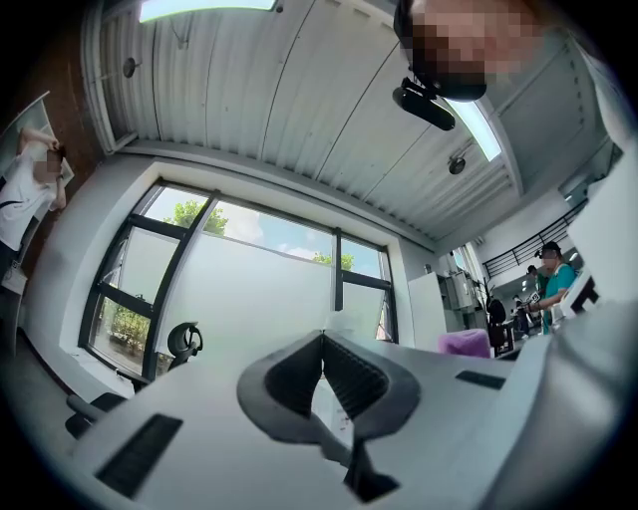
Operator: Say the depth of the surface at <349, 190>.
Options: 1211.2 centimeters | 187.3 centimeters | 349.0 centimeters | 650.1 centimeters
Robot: 187.3 centimeters
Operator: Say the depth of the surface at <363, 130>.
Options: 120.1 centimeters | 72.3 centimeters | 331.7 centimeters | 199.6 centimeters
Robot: 120.1 centimeters
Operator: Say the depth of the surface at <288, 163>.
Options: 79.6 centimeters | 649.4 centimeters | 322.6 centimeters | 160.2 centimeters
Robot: 160.2 centimeters
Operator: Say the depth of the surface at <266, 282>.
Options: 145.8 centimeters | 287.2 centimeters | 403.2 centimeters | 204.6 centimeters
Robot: 145.8 centimeters
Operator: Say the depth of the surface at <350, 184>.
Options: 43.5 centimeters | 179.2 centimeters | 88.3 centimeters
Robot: 179.2 centimeters
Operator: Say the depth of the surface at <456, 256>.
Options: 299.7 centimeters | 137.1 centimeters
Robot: 299.7 centimeters
